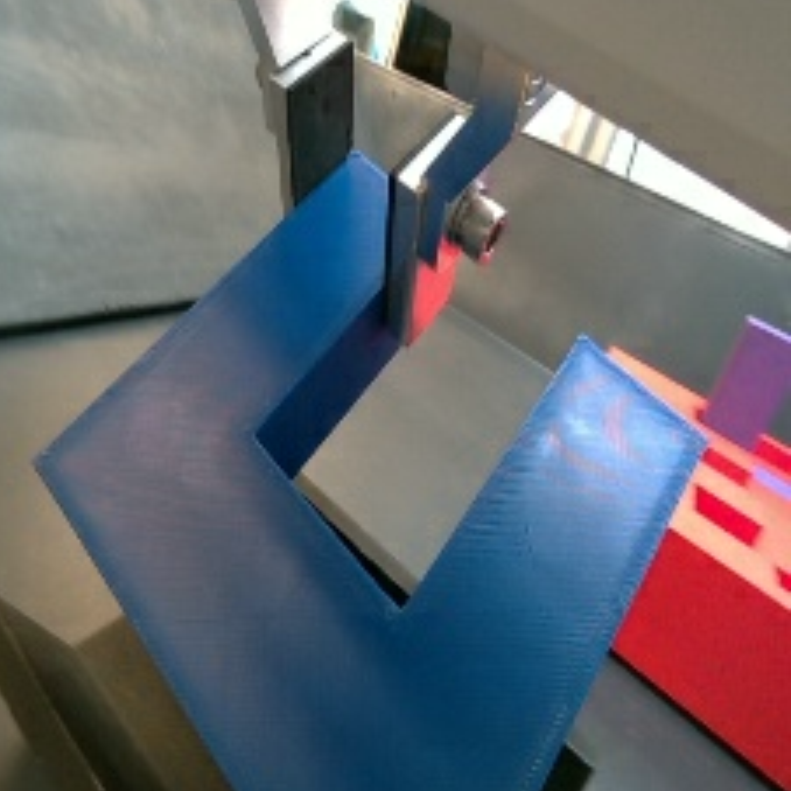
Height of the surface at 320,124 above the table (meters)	0.119
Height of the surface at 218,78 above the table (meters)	0.098
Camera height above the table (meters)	0.137
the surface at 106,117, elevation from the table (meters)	0.071
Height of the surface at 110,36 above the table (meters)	0.102
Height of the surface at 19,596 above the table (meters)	0.000
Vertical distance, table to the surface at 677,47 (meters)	0.153
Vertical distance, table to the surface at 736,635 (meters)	0.036
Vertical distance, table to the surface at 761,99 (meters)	0.151
